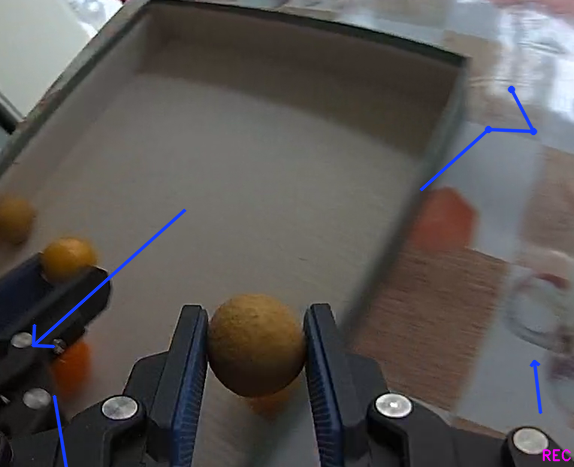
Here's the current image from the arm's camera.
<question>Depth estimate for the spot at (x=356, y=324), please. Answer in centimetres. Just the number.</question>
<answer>17.3</answer>
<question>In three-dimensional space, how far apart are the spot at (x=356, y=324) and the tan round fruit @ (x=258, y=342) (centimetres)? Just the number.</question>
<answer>7.2</answer>
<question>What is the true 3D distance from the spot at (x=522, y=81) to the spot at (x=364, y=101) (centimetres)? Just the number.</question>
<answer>8.6</answer>
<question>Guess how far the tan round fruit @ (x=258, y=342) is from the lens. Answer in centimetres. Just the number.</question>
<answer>11.0</answer>
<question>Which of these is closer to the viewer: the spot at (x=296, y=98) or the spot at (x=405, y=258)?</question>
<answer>spot at (x=405, y=258)</answer>
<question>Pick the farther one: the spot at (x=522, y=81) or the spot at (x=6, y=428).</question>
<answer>spot at (x=522, y=81)</answer>
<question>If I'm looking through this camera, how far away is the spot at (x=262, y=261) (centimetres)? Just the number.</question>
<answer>19.8</answer>
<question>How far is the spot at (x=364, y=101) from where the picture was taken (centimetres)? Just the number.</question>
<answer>22.2</answer>
